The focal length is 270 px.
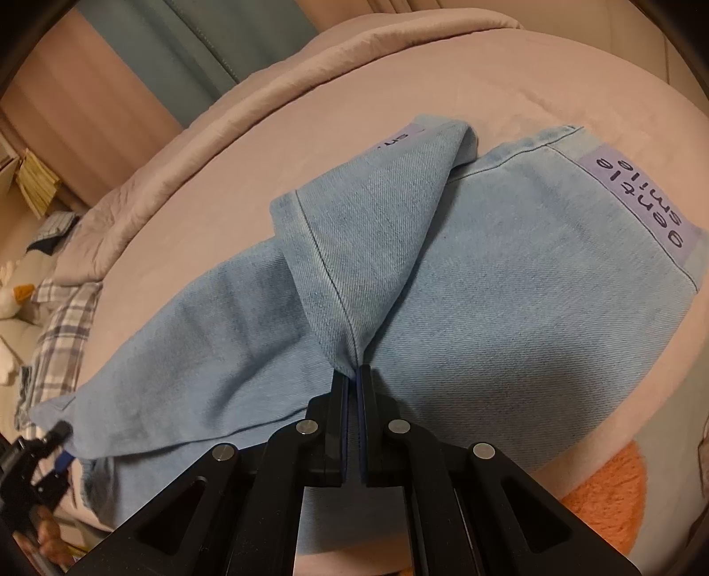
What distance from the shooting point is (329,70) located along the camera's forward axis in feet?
1.481

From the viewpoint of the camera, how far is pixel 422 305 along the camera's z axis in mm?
127

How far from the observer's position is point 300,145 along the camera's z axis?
0.309m

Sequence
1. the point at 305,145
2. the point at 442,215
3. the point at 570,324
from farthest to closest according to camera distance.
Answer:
the point at 305,145 → the point at 442,215 → the point at 570,324

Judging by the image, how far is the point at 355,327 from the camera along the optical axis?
0.112 meters

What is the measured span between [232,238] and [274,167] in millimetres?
116

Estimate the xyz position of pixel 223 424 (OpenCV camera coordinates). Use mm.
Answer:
(-71, 68, 132)

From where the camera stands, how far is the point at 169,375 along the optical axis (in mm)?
125

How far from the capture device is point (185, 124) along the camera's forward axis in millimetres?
992

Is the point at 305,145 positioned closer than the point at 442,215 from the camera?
No

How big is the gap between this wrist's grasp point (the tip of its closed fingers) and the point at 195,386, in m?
0.087

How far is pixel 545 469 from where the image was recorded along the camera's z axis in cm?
7.0

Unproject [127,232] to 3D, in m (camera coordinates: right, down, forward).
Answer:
(-0.685, -0.216, 0.617)

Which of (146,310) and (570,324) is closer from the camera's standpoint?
(570,324)

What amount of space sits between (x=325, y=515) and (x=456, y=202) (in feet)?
0.588

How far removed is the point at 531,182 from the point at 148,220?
0.870 m

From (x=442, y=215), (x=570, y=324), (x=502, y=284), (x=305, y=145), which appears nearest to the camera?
(x=570, y=324)

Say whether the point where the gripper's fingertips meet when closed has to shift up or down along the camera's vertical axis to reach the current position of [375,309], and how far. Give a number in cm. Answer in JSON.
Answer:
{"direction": "up", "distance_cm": 3.4}

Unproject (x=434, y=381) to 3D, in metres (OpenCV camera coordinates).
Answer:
(0.035, 0.033, 0.109)

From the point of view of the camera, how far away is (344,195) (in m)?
0.125

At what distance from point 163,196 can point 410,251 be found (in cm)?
75.6

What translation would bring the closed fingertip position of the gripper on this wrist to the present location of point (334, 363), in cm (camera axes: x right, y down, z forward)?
(-0.8, -1.1, -1.8)

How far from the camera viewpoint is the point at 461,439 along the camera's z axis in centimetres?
9.2

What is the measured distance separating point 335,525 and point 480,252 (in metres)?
0.147

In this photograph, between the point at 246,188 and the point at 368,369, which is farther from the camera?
the point at 246,188

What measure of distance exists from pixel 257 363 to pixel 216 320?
1.20 inches

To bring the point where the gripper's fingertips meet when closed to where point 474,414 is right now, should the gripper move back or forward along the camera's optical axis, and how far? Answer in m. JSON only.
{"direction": "back", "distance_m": 0.034}
